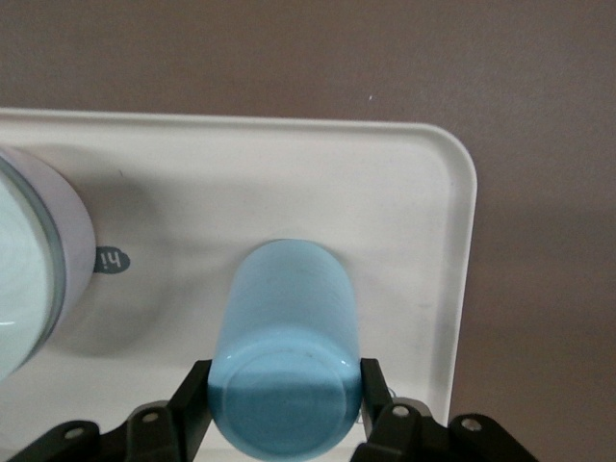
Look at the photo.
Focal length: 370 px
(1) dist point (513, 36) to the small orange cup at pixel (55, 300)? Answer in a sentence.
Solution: No small orange cup in view, so I can't say.
